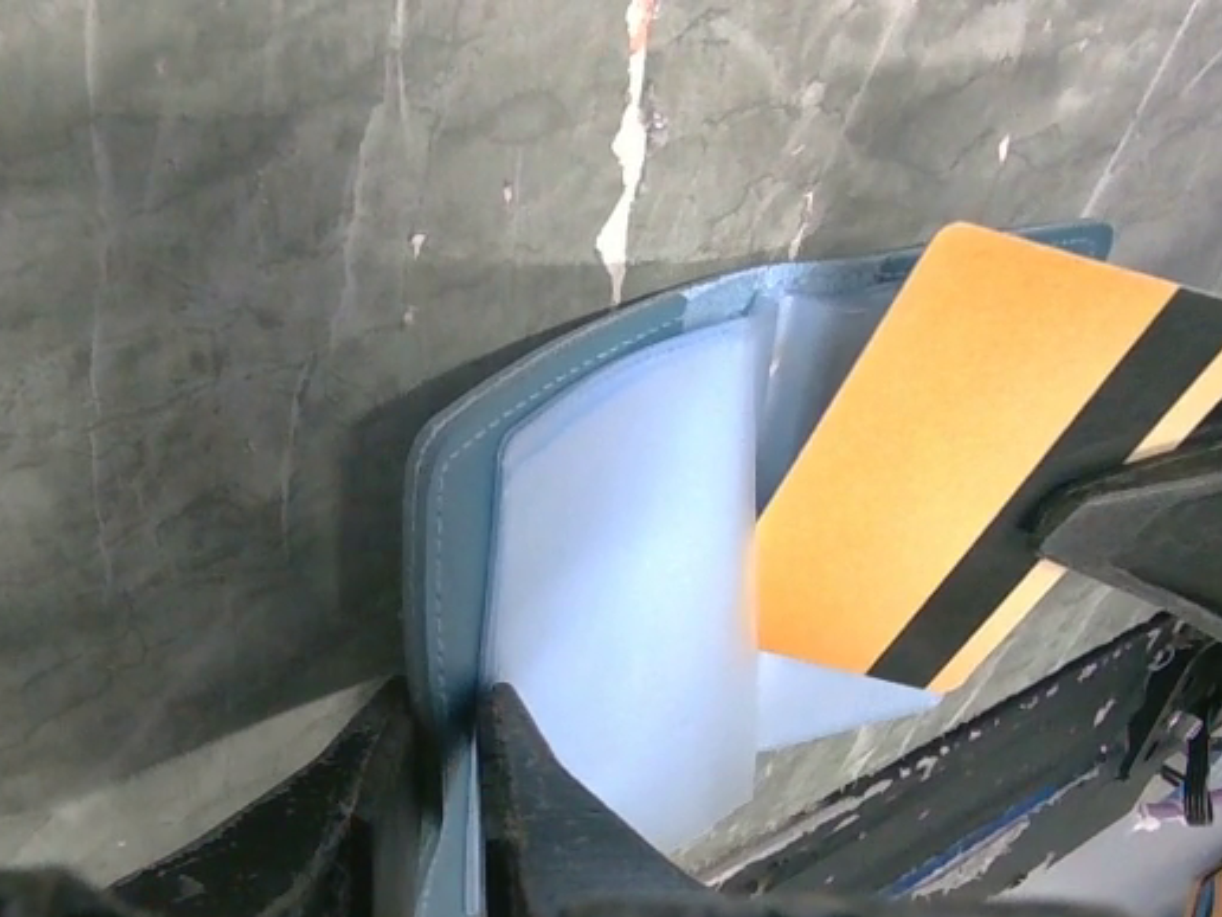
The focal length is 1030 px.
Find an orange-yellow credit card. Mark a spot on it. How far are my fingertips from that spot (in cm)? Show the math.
Where the fingertips would meet: pixel (450, 695), depth ≈ 14.9 cm
Orange-yellow credit card: pixel (1043, 368), depth ≈ 14.6 cm
Ahead = object depth - fingertip depth = 14.6 - 14.9 = -0.3 cm
Right of the fingertips ≈ 8.5 cm
Down from the fingertips ≈ -4.7 cm
Distance = √(ahead² + right² + down²) = √((-0.3)² + 8.5² + (-4.7)²) = 9.7 cm
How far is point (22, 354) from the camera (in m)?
0.105
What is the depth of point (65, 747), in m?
0.133
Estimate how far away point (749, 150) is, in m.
0.145
